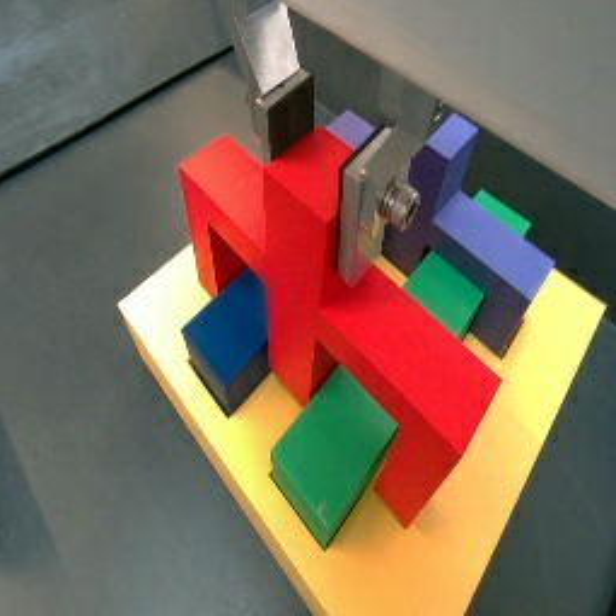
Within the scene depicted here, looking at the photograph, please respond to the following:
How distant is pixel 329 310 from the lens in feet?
0.467

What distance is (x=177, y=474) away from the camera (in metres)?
0.246

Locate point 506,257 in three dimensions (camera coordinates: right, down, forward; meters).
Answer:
(0.111, -0.021, 0.212)

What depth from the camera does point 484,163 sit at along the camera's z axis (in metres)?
0.343

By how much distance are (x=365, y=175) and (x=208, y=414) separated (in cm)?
14.5

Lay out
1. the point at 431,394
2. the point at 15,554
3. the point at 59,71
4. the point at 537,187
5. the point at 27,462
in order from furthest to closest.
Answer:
the point at 59,71
the point at 537,187
the point at 27,462
the point at 15,554
the point at 431,394

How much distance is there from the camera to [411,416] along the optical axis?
0.427ft

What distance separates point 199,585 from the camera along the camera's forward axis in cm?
21.8

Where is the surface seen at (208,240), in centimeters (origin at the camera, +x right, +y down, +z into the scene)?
(-5.1, -2.6, 19.3)

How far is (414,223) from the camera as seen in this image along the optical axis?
0.237m

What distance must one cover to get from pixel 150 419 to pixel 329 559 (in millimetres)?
150

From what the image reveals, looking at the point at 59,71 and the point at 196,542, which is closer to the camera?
the point at 196,542

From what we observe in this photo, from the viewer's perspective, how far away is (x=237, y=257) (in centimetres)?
22.0

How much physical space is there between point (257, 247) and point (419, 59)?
98 mm

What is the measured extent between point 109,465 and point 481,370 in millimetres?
233

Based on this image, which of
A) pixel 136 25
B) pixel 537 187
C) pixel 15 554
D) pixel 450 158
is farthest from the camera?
pixel 136 25

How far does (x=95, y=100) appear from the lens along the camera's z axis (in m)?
0.406

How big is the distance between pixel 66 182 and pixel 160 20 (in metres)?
0.191

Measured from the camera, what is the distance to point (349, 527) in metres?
0.186

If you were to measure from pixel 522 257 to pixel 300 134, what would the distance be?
14.8 cm

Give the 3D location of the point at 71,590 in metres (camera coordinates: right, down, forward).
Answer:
(-0.137, 0.123, 0.214)

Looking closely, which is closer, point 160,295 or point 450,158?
point 450,158

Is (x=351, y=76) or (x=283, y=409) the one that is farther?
(x=351, y=76)
